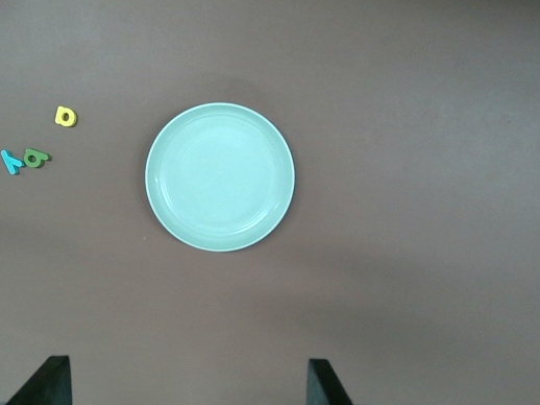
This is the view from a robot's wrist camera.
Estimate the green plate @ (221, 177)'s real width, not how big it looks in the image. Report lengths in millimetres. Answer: 201 millimetres
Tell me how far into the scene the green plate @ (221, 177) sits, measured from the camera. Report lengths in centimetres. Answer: 55.7 centimetres
